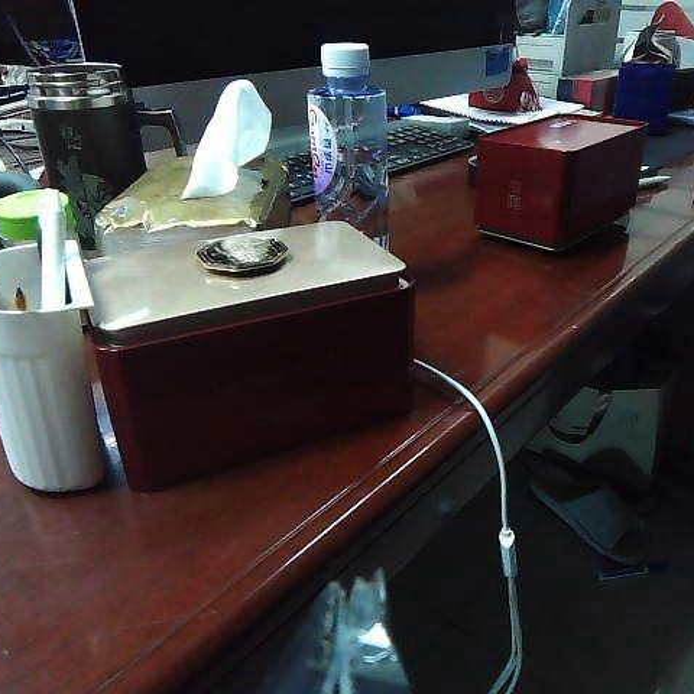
How far should the hand move laterally to line up with the holder at (31, 376)? Round it. -> 0.16 meters left or so.
gripper pushed 0.4 meters where it points... still short of the holder at (31, 376)? -> no
